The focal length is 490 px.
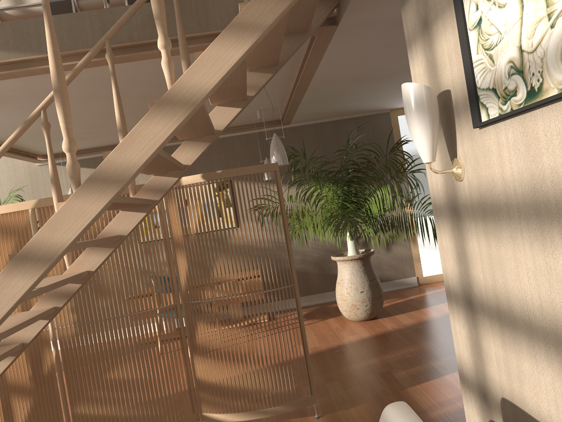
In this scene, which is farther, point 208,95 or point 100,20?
point 100,20

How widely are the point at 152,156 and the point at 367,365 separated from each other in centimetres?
272

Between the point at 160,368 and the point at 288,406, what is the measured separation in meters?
0.83

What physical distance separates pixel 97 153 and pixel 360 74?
11.9 feet

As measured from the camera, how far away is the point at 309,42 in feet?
11.2

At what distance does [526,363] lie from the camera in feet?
4.65

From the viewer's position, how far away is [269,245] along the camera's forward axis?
6.45 meters

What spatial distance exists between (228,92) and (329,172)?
300 centimetres

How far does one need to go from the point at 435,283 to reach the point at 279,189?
417 centimetres

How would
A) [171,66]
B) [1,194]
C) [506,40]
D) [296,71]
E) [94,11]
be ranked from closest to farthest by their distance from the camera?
1. [506,40]
2. [171,66]
3. [94,11]
4. [296,71]
5. [1,194]

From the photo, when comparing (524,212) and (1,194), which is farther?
(1,194)

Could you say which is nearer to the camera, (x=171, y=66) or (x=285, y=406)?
(x=171, y=66)

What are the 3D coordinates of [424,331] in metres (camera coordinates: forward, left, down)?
(4.54, -1.34, 1.12)

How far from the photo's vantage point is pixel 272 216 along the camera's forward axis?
5476mm

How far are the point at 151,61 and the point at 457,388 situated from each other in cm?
299

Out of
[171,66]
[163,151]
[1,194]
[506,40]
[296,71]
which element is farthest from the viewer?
[1,194]

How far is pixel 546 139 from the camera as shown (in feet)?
3.80

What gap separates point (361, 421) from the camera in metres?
2.95

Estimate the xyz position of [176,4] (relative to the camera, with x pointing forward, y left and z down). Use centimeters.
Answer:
(281, 60, -119)

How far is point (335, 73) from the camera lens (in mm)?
4146

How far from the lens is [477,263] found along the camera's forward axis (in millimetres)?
1630

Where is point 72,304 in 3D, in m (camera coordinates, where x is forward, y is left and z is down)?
(2.92, 1.25, 0.56)

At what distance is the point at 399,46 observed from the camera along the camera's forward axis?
11.9 feet
